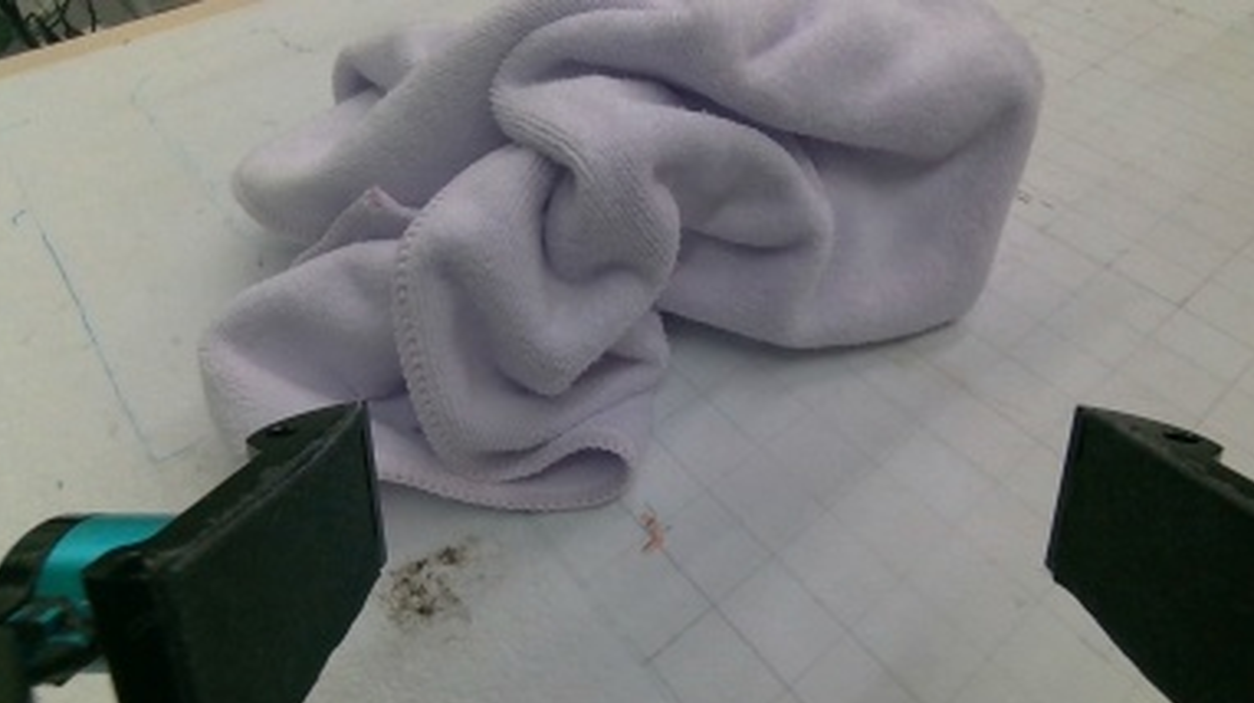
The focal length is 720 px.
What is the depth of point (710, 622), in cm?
16.3
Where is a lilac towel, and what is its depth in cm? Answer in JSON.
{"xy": [582, 165], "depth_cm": 14.7}
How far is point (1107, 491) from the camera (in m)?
0.086
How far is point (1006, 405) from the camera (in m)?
0.201
